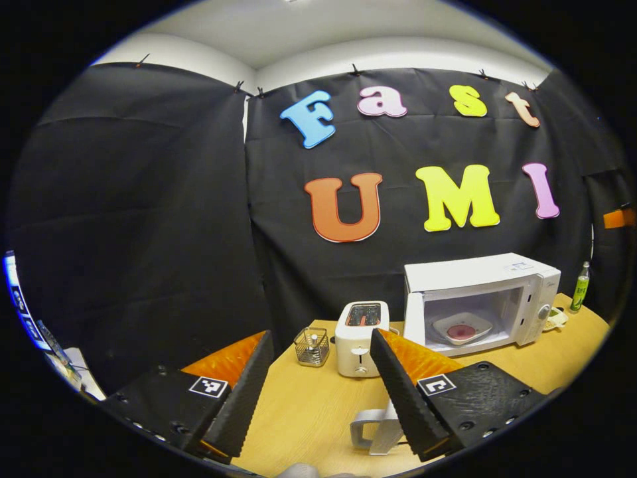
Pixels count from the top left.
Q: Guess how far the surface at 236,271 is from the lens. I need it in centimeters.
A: 78.4 cm
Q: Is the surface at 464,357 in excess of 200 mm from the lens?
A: yes
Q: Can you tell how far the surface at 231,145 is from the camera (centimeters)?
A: 79.7 cm
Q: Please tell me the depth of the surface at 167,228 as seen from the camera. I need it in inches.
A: 23.6 in
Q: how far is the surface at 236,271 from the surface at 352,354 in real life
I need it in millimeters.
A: 573 mm
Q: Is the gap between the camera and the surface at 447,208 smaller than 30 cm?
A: no
